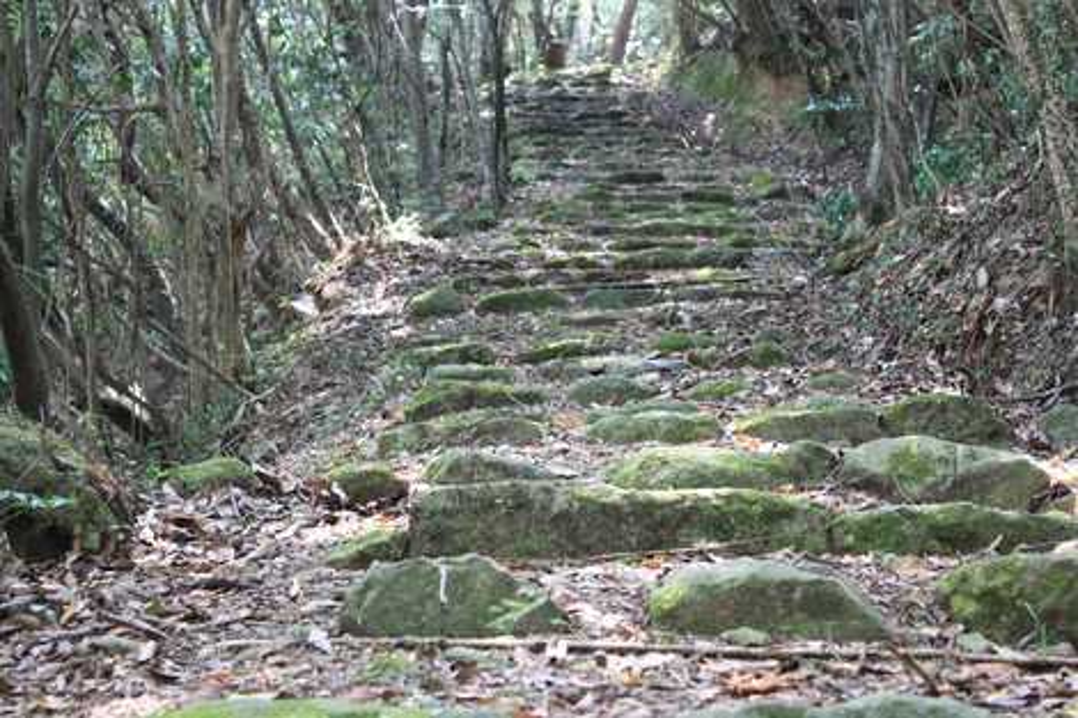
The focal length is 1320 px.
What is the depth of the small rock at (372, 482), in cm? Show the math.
Endpoints: (328, 488), (408, 484)
Real size ~ 25.8 cm
Size in the image = sqrt((408 - 328)**2 + (488 - 484)**2) = 80 px
Distance from the camera = focal length * real size / size in the image = 1320 * 25.8 / 80 = 425.7 cm
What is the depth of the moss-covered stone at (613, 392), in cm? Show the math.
Endpoints: (568, 390), (658, 390)
Real size ~ 39.5 cm
Size in the image = 658 - 568 = 90 px
Distance from the camera = focal length * real size / size in the image = 1320 * 39.5 / 90 = 579.3 cm
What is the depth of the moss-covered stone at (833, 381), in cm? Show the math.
Endpoints: (806, 381), (860, 381)
Real size ~ 22.8 cm
Size in the image = 860 - 806 = 54 px
Distance from the camera = focal length * real size / size in the image = 1320 * 22.8 / 54 = 557.3 cm
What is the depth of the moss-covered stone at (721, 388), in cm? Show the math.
Endpoints: (686, 391), (748, 386)
Real size ~ 26.6 cm
Size in the image = sqrt((748 - 686)**2 + (391 - 386)**2) = 62 px
Distance from the camera = focal length * real size / size in the image = 1320 * 26.6 / 62 = 566.3 cm
